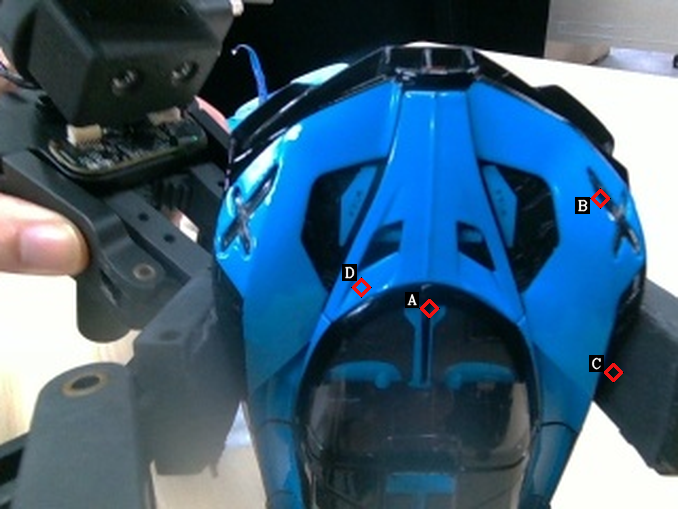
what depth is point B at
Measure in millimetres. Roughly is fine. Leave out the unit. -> 62
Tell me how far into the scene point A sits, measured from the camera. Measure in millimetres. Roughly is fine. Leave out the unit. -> 64
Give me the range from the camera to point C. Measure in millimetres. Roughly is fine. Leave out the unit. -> 77
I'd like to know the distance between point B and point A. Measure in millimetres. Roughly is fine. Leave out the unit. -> 29
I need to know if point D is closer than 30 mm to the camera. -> No
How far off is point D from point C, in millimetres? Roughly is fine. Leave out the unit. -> 49
